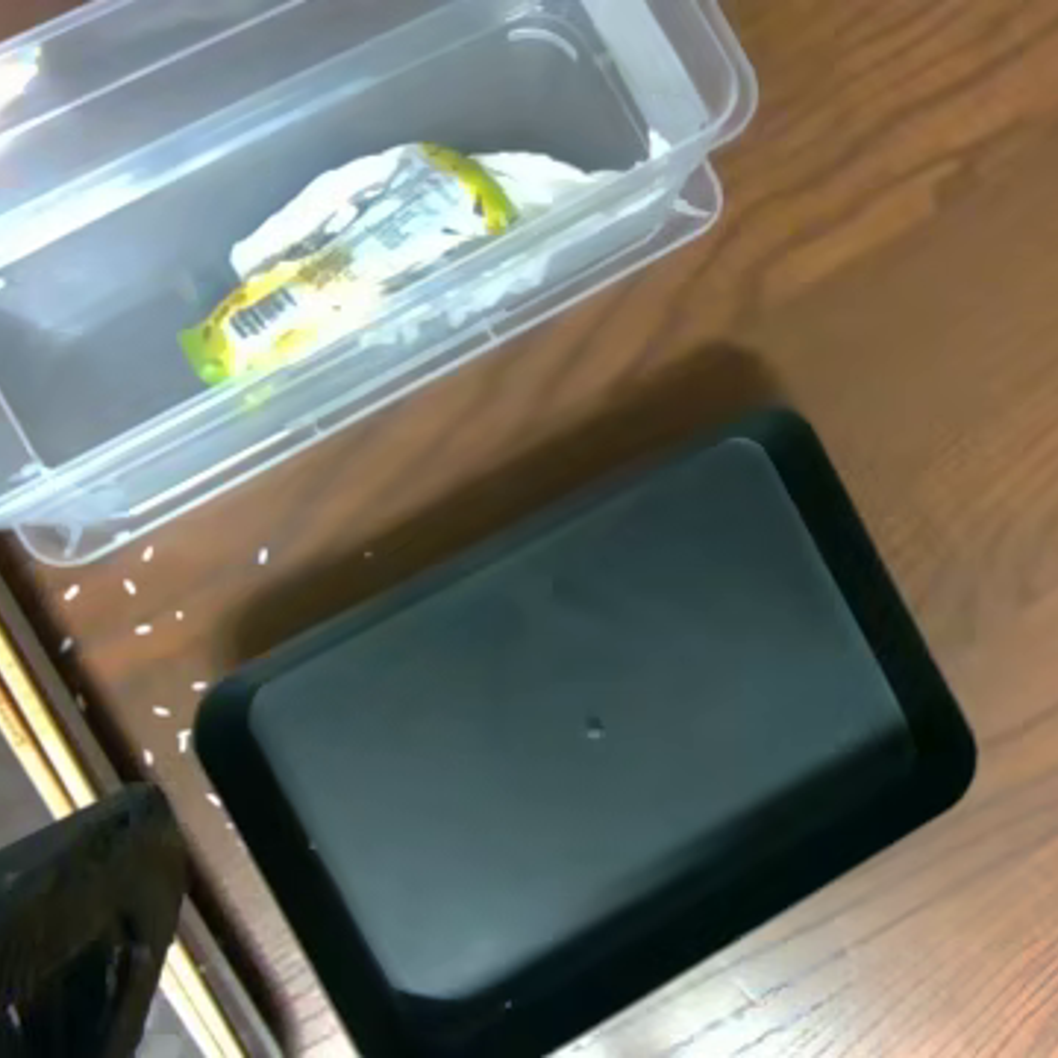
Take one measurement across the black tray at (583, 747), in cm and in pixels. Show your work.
True span ≈ 27.9 cm
Opposite edges: (287, 915), (896, 595)
Apparent span = √((896 − 287)² + (915 − 595)²) = 688 px
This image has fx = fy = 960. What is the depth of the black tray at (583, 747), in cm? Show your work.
Depth = focal length × true span ÷ apparent span = 960 × 27.9 ÷ 688 = 38.9 cm
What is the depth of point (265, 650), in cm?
39.3
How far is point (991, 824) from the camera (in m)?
0.43
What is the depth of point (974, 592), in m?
0.44
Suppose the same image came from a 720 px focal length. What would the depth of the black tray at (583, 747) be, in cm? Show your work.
Depth = focal length × true span ÷ apparent span = 720 × 27.9 ÷ 688 = 29.2 cm
